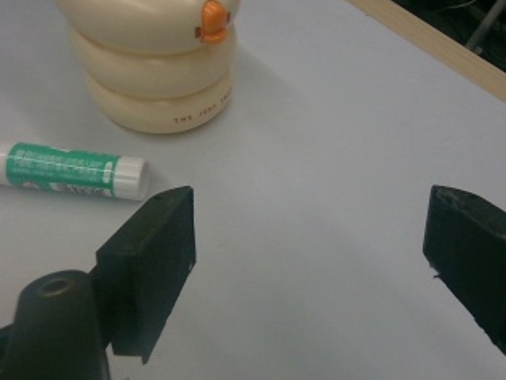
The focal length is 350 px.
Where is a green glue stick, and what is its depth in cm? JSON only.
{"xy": [15, 164], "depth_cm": 18.9}
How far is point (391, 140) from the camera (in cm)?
28.1
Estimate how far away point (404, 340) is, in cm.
19.5
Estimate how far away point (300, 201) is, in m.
0.235
